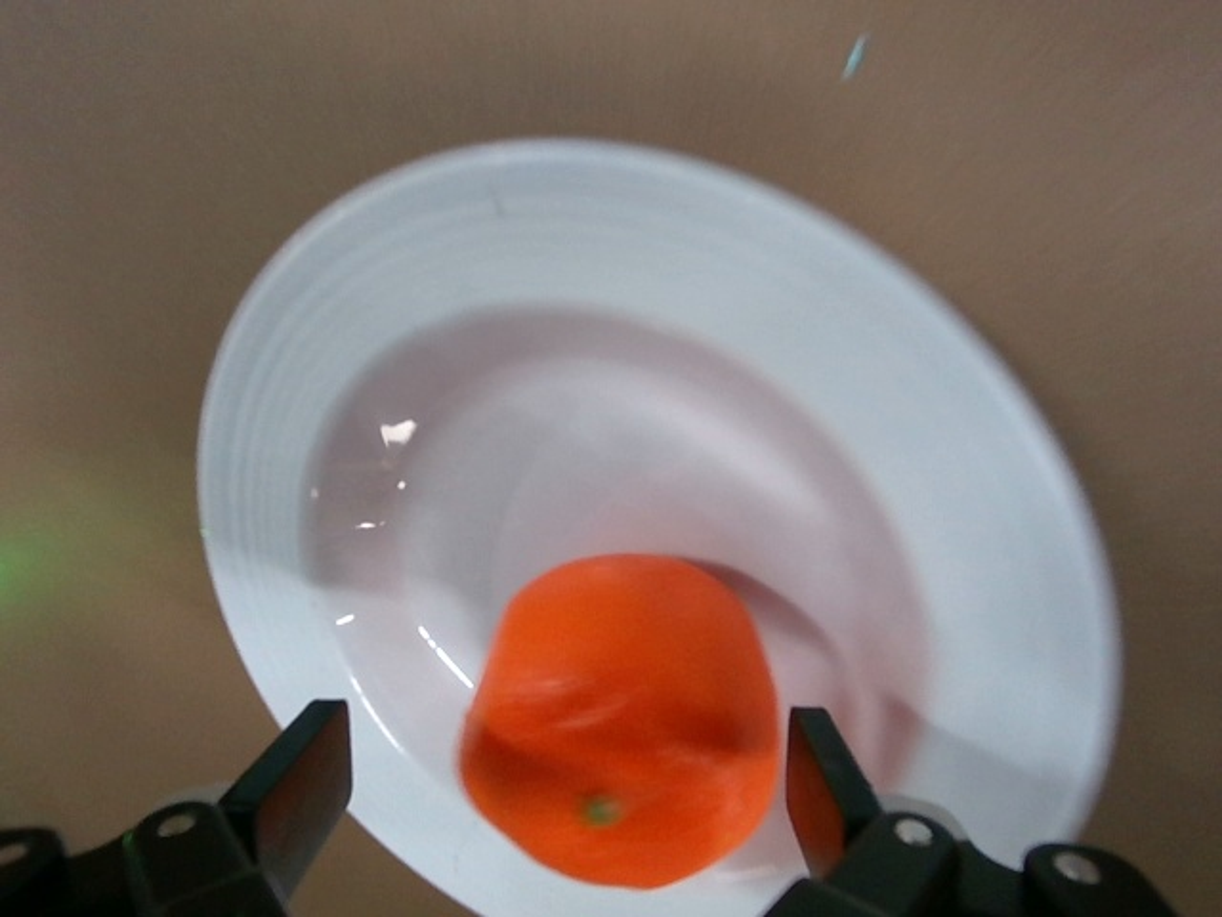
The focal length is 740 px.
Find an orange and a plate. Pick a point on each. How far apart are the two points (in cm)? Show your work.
Orange: at (621, 747), depth ≈ 13.9 cm
Plate: at (955, 440), depth ≈ 13.0 cm
Difference across the image ≈ 8.2 cm
Depth difference = 13.9 − 13.0 = 0.9 cm
Total distance = √(difference across the image² + depth difference²) = √(8.2² + 0.9²) = 8.2 cm
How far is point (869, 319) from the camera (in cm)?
12.8
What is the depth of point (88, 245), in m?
0.228
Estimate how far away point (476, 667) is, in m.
0.214
